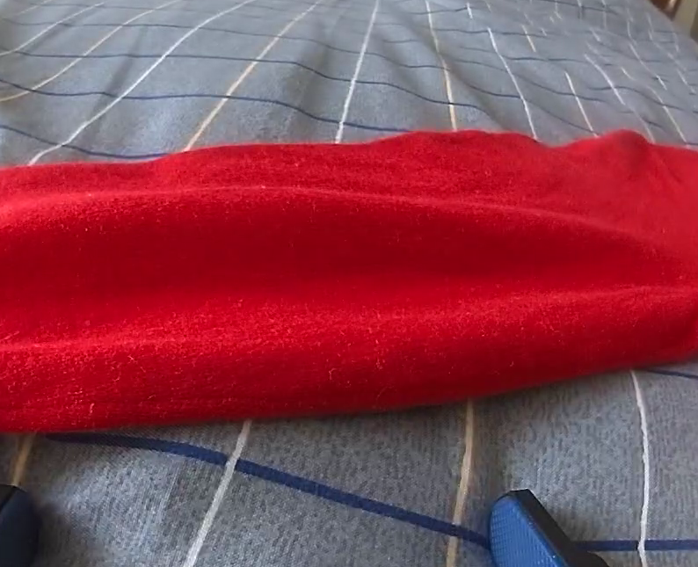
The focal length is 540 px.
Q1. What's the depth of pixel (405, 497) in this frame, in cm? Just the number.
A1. 9.8

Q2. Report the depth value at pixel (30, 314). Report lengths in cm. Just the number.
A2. 11.0

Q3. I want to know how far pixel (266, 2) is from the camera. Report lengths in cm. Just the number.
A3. 40.0

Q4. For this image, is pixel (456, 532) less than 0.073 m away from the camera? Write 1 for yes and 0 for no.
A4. 0

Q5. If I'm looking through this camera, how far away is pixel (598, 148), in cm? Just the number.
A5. 24.5

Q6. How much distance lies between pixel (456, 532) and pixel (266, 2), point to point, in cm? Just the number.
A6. 42.2

